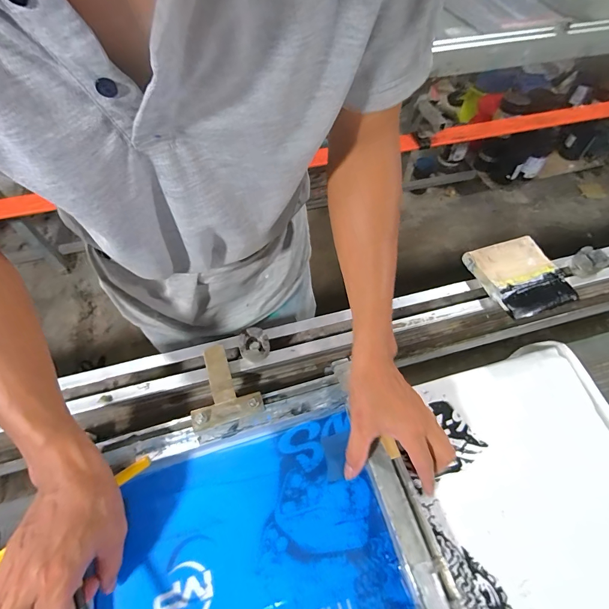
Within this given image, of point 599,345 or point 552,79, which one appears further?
point 552,79

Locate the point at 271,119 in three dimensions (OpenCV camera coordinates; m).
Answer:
(-0.024, -0.135, 0.250)

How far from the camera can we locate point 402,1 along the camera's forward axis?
0.234m

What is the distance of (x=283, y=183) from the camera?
32.6 centimetres

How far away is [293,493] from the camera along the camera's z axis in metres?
0.383

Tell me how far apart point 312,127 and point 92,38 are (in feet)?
0.519

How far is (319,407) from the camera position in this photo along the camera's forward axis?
16.06 inches

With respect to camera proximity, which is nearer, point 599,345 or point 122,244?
point 122,244

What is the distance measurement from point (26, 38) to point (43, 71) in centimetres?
1.5

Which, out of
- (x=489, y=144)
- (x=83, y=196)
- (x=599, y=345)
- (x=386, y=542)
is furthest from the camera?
(x=489, y=144)

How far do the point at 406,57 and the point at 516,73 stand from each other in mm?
1782

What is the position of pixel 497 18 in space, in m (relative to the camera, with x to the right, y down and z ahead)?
(0.570, -0.845, 1.011)

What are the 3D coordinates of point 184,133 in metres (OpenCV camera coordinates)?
(-0.085, -0.121, 0.242)

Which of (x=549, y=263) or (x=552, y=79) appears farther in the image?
(x=552, y=79)

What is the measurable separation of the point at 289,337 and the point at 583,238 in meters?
1.755

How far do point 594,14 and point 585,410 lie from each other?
1333 millimetres

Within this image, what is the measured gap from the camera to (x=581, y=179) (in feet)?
5.930

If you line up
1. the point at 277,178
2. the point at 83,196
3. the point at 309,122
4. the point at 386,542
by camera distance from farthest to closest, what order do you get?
the point at 386,542 > the point at 277,178 > the point at 309,122 > the point at 83,196

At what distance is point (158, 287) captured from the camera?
0.472 meters

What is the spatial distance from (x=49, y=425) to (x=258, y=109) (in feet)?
1.054

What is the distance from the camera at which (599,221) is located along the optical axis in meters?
1.649

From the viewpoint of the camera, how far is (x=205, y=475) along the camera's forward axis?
1.272 ft

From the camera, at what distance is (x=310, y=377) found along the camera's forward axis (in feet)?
1.504
